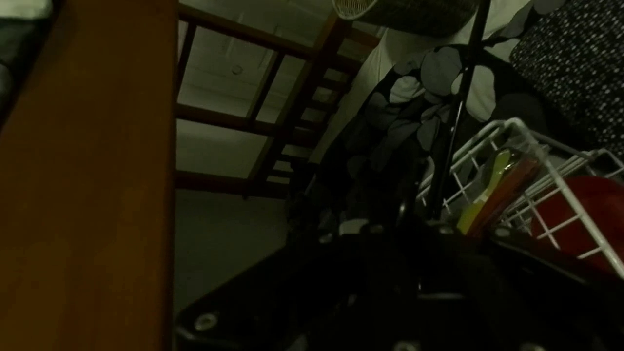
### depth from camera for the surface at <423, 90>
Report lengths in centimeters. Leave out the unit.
84.8

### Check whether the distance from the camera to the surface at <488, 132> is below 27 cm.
No.

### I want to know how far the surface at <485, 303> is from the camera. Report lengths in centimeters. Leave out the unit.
8.4

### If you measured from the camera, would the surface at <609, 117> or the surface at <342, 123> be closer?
surface at <609, 117>

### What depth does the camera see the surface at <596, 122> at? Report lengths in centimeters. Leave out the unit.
43.1

